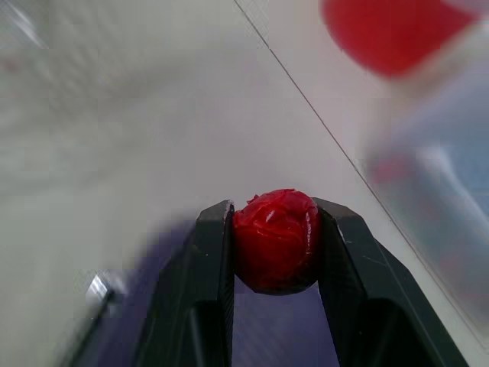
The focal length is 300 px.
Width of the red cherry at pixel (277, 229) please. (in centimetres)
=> About 2.1cm.
